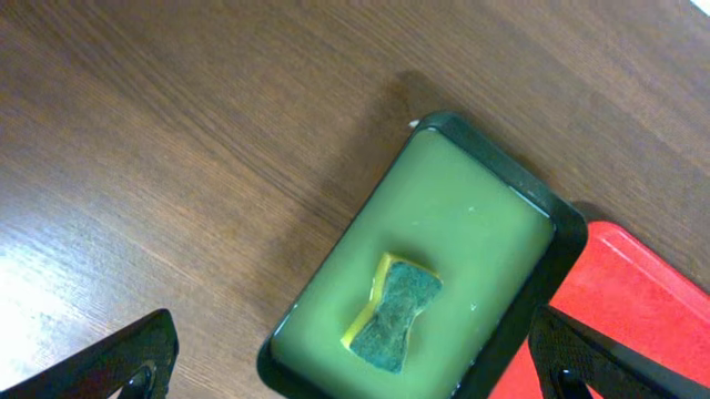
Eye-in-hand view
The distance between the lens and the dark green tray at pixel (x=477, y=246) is 34.5 centimeters.
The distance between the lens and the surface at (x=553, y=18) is 36.8 centimeters.
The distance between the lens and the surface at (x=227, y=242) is 31.8 centimeters.
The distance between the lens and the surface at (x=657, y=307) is 37.5 centimeters.
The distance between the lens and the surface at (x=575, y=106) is 36.9 centimeters.
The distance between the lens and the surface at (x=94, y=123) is 30.3 centimeters.
